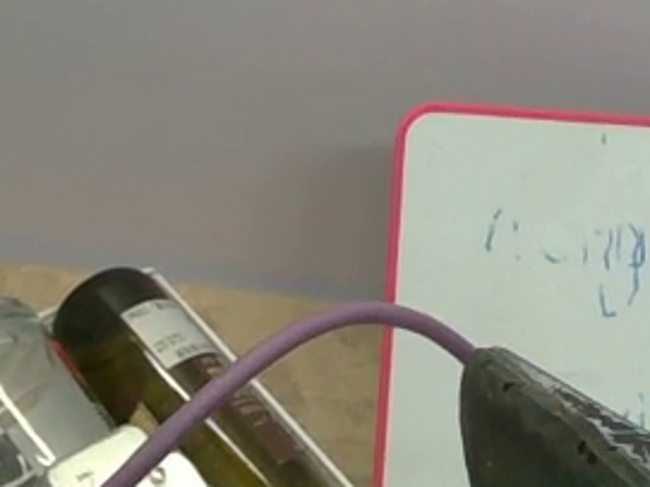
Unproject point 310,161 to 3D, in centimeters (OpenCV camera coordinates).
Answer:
(-1.4, -6.3, 80.1)

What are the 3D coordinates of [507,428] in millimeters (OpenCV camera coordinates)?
(22, 22, 131)

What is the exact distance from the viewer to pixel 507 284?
2.313 feet

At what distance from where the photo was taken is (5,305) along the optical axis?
553 millimetres

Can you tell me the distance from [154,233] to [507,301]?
29.4 centimetres

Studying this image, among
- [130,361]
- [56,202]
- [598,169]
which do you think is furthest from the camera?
[56,202]

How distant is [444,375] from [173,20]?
0.305 m

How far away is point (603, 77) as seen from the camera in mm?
772

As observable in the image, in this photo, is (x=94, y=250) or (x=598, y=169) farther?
(x=94, y=250)

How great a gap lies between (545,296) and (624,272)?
58 mm

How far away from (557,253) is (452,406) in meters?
0.124

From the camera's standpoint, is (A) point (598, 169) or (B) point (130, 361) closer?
(B) point (130, 361)

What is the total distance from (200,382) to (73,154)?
0.961 ft

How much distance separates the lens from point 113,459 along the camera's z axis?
0.319 meters

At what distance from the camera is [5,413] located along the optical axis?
1.694ft

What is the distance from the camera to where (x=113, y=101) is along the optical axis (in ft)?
2.465

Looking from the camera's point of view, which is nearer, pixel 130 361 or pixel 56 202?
pixel 130 361

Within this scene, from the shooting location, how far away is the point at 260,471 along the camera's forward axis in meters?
0.531

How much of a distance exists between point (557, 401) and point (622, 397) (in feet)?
2.100

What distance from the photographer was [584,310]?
71.9cm

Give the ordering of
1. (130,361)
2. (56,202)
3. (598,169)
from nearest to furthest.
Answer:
(130,361), (598,169), (56,202)

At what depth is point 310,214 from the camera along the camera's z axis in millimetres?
836

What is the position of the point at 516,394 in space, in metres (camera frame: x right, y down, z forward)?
(0.023, 0.018, 0.129)
